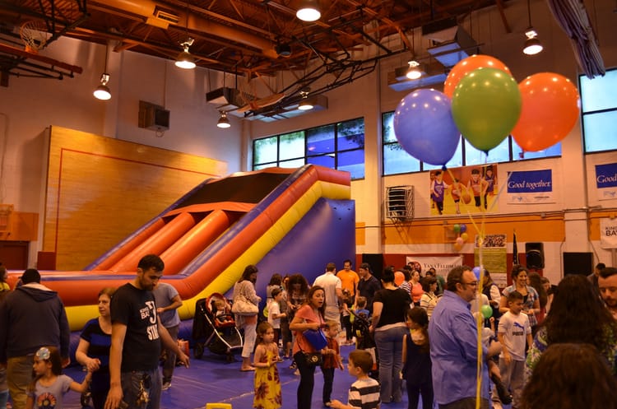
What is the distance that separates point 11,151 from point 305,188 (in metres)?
6.96

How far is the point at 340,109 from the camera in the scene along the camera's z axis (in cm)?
1511

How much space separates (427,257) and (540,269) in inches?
110

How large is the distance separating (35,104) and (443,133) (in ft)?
37.4

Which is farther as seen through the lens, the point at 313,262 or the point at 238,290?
the point at 313,262

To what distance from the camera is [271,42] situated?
43.3 feet

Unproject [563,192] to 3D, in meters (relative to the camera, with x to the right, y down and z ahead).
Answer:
(5.83, -0.26, 11.26)

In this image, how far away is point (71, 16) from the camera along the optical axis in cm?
1184

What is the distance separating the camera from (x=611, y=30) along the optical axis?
11.1 meters

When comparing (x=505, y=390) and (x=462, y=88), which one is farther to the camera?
(x=505, y=390)

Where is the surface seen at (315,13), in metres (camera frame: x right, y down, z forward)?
(0.11, -2.94, 7.61)

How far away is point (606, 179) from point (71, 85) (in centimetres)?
1294

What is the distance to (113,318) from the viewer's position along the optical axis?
295cm

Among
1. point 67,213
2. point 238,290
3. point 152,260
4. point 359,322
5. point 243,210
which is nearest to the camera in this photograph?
point 152,260

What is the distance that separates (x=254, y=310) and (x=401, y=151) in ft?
28.3

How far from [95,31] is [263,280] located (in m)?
7.75

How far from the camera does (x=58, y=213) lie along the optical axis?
38.1 ft

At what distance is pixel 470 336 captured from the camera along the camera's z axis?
2.97 metres

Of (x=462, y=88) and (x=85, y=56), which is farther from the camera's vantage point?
(x=85, y=56)

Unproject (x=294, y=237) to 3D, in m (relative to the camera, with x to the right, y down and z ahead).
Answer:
(-0.27, 0.65, 9.73)

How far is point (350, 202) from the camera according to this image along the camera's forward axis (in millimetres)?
11445

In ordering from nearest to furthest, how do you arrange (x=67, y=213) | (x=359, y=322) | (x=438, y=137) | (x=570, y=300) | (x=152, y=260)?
(x=570, y=300), (x=152, y=260), (x=438, y=137), (x=359, y=322), (x=67, y=213)

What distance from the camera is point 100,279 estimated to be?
676cm
